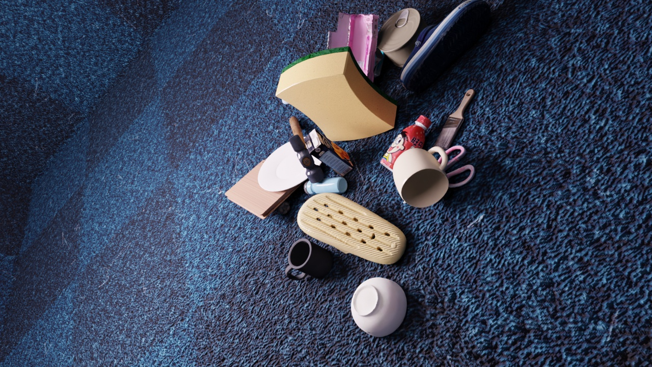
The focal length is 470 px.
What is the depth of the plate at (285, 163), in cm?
128.1
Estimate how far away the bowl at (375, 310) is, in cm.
91.1
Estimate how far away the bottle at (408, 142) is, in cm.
103.1
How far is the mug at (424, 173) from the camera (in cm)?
93.6
